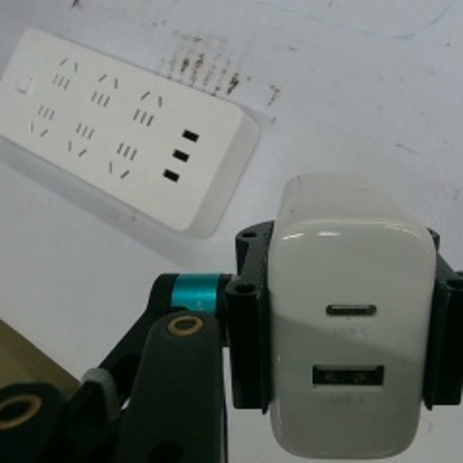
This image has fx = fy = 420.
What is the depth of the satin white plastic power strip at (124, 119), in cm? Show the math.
Actual size ≈ 8.5 cm
Endpoints: (93, 184), (148, 71)
Size in pixels = sqrt((148 - 93)^2 + (184 - 71)^2) = 126 px
Distance from the camera = focal length * actual size / size in pixels = 420 * 8.5 / 126 = 28.3 cm
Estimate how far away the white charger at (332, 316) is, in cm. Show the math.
Actual size ≈ 3.0 cm
Endpoints: (272, 316), (429, 316)
Size in pixels = 429 - 272 = 157 px
Distance from the camera = focal length * actual size / size in pixels = 420 * 3.0 / 157 = 8.0 cm
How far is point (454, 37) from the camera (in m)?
0.253
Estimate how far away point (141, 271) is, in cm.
29.5
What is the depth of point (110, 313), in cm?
29.8
